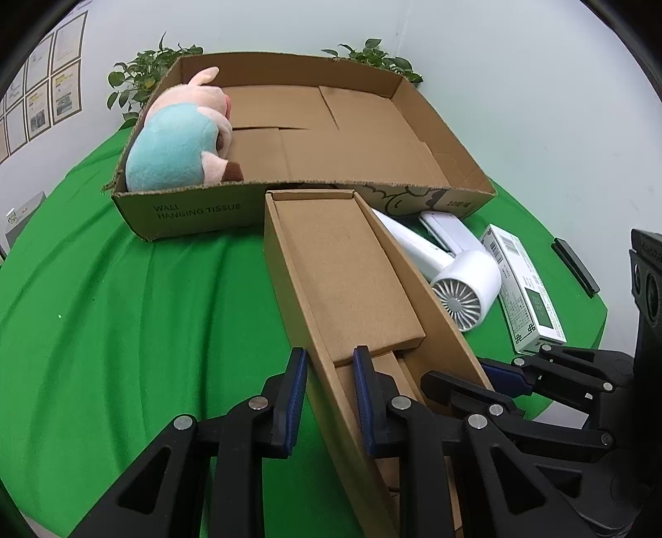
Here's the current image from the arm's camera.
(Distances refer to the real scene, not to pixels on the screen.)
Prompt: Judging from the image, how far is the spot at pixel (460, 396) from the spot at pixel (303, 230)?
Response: I'd say 14.4 centimeters.

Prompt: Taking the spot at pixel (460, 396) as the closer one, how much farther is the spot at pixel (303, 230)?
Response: The spot at pixel (303, 230) is farther by 6.4 centimeters.

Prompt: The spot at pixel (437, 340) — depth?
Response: 14.4 centimeters, roughly.

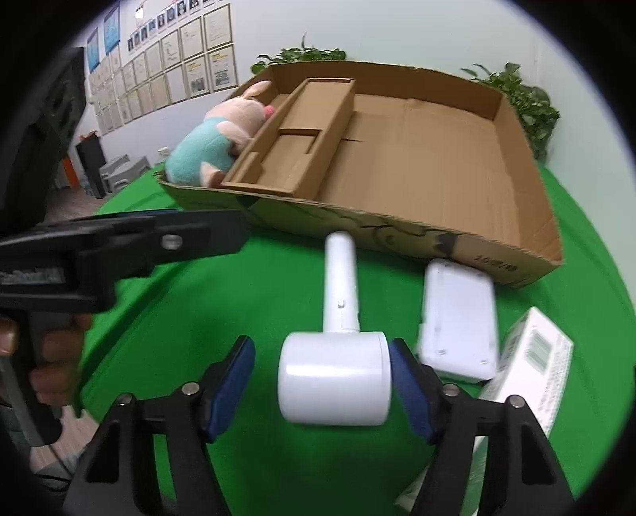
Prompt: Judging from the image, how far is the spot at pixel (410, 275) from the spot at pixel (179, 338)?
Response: I'd say 20.6 centimeters.

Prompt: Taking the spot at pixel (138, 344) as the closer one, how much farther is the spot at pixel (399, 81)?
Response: The spot at pixel (399, 81) is farther by 12.0 centimeters.

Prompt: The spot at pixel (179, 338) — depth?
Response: 17.8 centimeters, roughly.

